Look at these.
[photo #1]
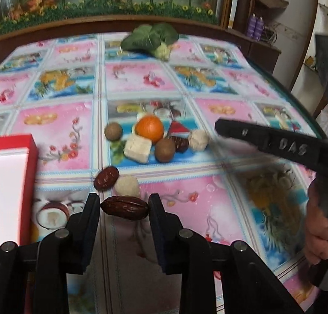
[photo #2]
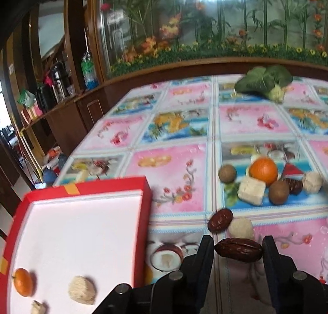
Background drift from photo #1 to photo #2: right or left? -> Right.
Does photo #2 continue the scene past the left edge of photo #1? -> Yes.
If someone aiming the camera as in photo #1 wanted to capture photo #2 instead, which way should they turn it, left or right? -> Left.
